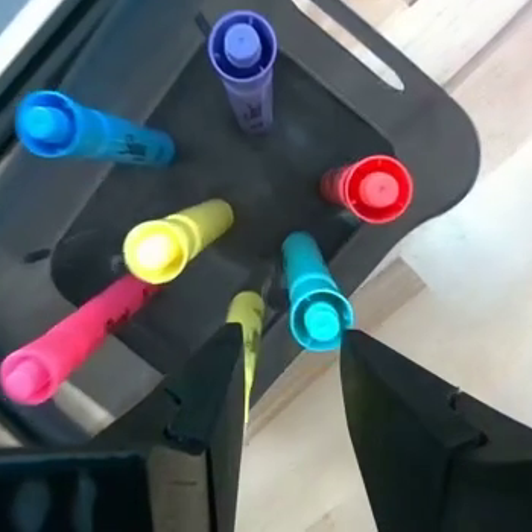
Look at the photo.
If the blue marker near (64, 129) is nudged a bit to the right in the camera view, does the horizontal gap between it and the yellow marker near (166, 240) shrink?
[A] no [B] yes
B
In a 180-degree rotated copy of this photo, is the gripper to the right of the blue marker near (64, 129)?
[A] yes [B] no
B
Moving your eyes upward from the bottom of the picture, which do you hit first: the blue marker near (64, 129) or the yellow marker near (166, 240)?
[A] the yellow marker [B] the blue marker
A
